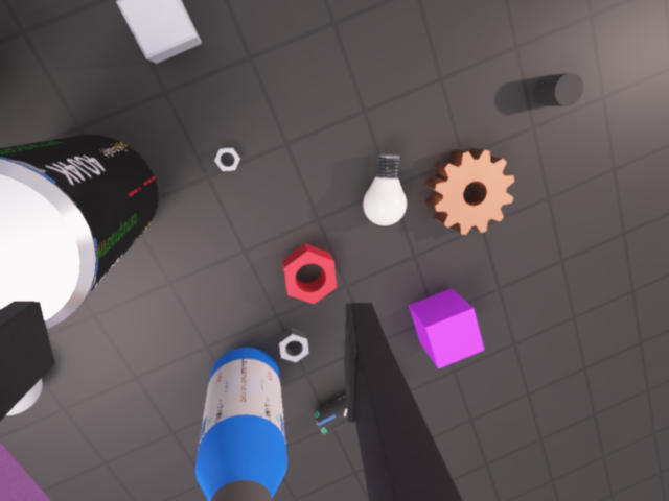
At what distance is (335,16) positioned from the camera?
25.7 cm

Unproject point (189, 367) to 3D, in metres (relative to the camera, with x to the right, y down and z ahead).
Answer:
(-0.101, 0.082, 0.309)

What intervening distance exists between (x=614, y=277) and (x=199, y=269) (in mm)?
313

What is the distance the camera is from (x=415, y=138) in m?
0.287

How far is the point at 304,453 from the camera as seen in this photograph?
0.349m

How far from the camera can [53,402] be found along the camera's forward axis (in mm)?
300

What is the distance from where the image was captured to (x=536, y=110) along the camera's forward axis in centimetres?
29.5

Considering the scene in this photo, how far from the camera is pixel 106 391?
0.997 feet

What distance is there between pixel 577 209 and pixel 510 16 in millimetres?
143

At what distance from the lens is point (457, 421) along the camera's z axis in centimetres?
36.5

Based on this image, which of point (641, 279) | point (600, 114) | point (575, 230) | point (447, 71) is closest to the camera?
point (447, 71)

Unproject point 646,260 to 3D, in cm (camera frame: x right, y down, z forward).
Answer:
(24.5, 0.8, 34.8)

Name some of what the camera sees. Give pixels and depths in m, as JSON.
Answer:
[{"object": "bottle", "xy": [243, 429], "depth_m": 0.233}, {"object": "gear", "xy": [481, 195], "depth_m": 0.294}, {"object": "nut", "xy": [224, 166], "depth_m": 0.265}, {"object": "can", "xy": [69, 217], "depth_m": 0.152}, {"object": "block", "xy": [160, 27], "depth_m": 0.220}, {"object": "bulb", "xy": [386, 193], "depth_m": 0.270}]

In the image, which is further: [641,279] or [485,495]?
[485,495]

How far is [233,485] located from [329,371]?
12.9 cm

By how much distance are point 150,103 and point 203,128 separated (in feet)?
0.104

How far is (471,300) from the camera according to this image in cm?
33.2

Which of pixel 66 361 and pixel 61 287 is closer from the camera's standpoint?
pixel 61 287
